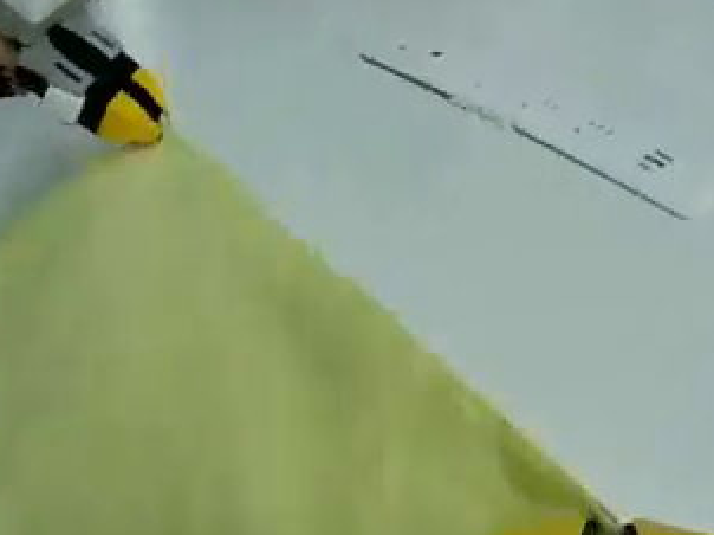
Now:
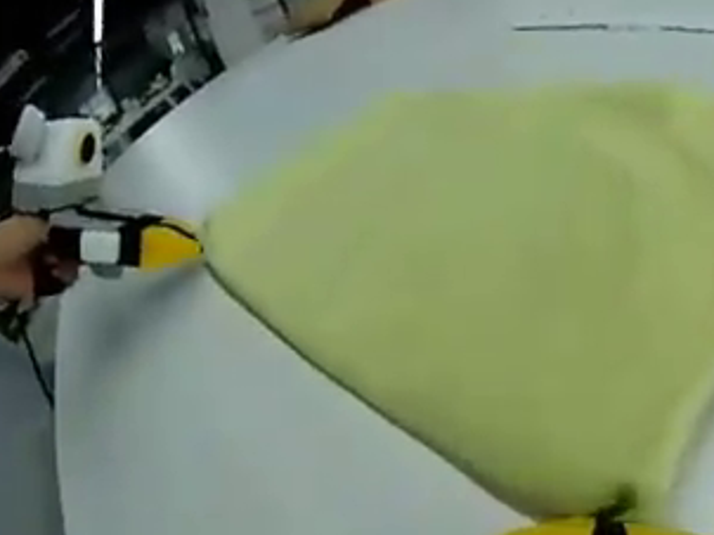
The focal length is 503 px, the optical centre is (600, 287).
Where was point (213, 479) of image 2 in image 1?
out of view
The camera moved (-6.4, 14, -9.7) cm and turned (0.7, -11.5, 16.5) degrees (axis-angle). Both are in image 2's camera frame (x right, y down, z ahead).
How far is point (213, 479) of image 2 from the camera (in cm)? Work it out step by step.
In image 1: out of view, so can't triangulate
Estimated depth ≈ 14.5 cm
